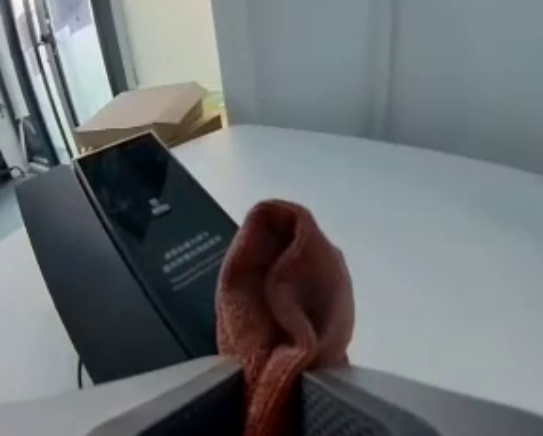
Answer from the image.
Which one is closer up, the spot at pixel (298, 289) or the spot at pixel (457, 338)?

The spot at pixel (298, 289)

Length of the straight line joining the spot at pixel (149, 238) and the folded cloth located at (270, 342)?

0.099 m

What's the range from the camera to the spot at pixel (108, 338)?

0.122 m

